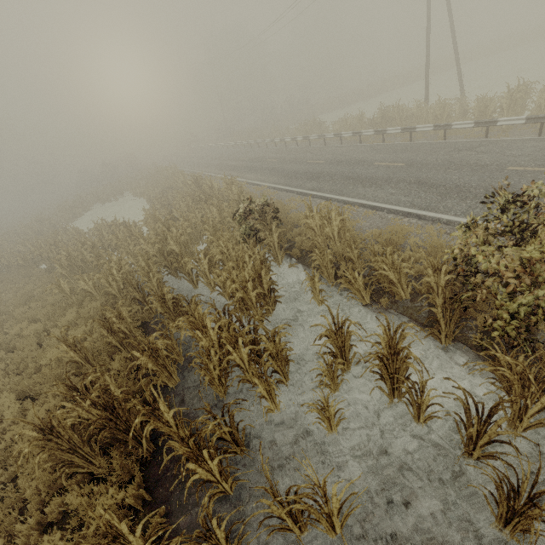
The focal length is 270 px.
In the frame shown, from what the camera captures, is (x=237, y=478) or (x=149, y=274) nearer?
(x=237, y=478)

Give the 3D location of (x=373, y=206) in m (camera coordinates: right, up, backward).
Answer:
(3.92, 2.56, -10.58)

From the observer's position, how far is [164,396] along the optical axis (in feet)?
21.1

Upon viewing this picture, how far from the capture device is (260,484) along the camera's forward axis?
446 centimetres

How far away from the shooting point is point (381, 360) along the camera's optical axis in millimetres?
4145

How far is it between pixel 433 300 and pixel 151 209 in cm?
1944

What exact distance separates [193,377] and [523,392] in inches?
248

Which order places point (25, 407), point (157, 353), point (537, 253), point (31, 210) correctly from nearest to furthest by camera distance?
1. point (537, 253)
2. point (157, 353)
3. point (25, 407)
4. point (31, 210)

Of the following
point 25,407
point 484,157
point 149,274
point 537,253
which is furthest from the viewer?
point 484,157

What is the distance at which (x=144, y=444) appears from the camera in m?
4.03

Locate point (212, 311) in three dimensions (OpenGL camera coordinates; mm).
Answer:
(-1924, -1242, -8734)

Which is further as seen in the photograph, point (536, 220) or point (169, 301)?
point (169, 301)

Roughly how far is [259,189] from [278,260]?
924cm

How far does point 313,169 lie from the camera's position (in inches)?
656

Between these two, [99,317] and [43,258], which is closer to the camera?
[99,317]

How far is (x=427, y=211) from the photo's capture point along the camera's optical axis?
8.98m

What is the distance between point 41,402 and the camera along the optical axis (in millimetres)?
7082

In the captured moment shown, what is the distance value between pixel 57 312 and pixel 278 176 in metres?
14.0

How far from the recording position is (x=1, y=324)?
11.6m

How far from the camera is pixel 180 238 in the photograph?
36.0 feet
